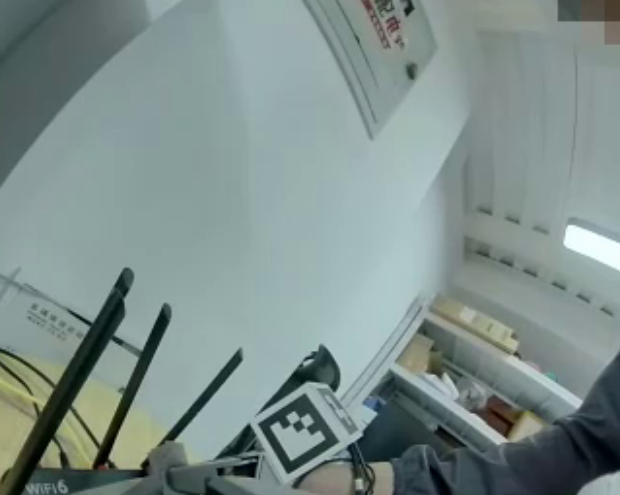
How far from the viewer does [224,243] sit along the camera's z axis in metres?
0.616

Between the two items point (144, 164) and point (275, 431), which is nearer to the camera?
point (275, 431)

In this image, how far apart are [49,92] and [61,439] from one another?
49.7 cm

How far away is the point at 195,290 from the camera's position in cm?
58.4

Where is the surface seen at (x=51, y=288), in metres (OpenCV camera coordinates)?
(-0.411, 0.043, 0.353)

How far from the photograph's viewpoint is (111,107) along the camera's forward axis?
392mm

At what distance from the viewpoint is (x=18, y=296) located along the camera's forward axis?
0.307 m

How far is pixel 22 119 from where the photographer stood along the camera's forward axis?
11.60 inches

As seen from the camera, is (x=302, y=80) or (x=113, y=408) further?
(x=302, y=80)

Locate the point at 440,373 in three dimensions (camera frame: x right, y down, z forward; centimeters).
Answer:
(98.5, 83.6, 207.1)

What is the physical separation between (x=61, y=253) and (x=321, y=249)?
2.165 feet

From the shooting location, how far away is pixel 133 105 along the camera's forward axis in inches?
16.43

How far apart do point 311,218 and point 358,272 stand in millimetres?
341

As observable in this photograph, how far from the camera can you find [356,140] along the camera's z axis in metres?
0.870

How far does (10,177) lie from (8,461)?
1.292 feet

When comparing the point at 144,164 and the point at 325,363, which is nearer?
the point at 144,164

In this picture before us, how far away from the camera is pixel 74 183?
1.203ft
